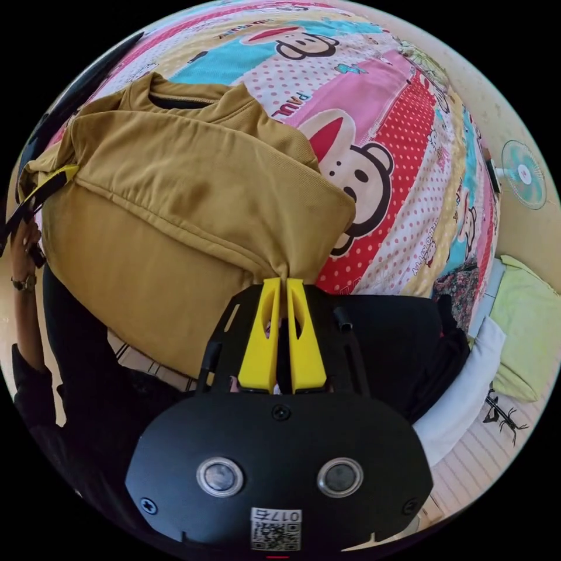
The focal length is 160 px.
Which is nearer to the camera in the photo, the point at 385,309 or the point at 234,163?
the point at 234,163

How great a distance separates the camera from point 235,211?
16.2 centimetres

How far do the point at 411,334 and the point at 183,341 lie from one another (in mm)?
360

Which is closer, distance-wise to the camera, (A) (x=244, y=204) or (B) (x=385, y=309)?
(A) (x=244, y=204)

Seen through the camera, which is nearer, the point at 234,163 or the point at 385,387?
the point at 234,163

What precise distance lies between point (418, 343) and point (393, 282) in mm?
125

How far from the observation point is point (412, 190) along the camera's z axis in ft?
0.70

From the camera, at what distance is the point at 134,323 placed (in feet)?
0.59

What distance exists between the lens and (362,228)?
8.71 inches

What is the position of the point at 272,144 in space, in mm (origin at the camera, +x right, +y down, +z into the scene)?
(-9, -163, 146)

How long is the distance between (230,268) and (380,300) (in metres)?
0.23

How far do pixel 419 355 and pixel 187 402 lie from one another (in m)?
0.34

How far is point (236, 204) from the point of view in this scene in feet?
0.52

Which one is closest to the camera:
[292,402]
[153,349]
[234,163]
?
[292,402]

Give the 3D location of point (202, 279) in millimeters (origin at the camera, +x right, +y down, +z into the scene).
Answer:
(-94, -9, 184)

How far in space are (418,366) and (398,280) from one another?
171mm

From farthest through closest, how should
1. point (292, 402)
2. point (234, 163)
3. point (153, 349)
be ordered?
point (153, 349), point (234, 163), point (292, 402)

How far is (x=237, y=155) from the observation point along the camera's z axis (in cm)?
14.2

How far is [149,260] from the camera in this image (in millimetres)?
163

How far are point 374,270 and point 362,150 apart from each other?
7.84 inches

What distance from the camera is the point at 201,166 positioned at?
14.5cm

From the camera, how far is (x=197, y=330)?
0.658 feet

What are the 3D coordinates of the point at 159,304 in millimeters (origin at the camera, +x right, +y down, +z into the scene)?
(-158, 23, 179)
